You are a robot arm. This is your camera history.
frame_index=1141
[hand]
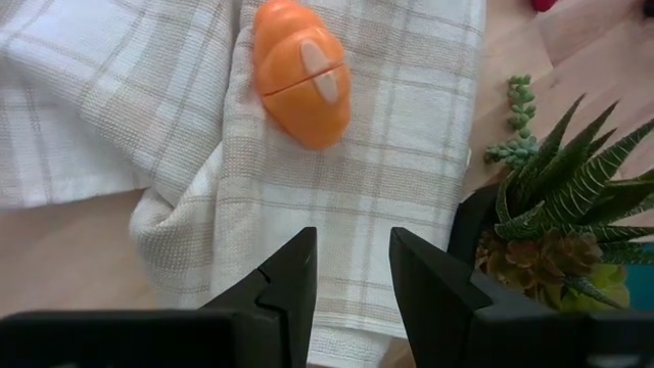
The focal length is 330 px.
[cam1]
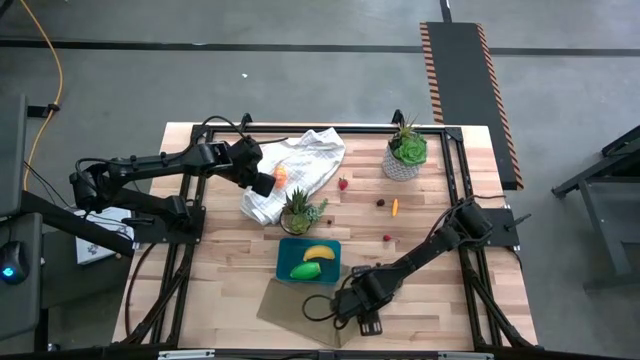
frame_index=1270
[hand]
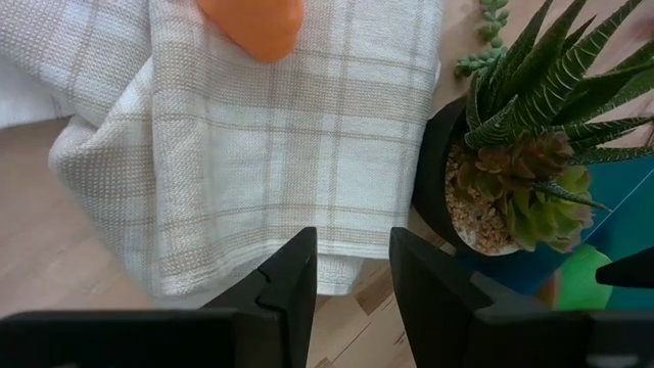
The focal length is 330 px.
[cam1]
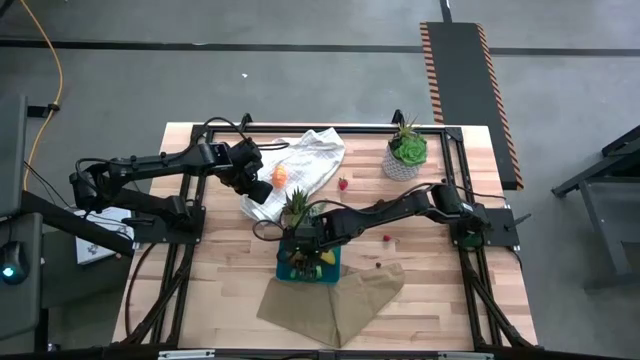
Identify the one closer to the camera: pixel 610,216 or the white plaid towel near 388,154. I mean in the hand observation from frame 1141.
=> Looks like pixel 610,216.
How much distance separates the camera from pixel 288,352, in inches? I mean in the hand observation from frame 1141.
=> Approximately 2.5 inches.
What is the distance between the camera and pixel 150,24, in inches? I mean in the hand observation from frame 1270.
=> Looks like 5.1 inches.
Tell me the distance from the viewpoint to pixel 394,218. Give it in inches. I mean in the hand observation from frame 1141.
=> Estimated at 7.6 inches.
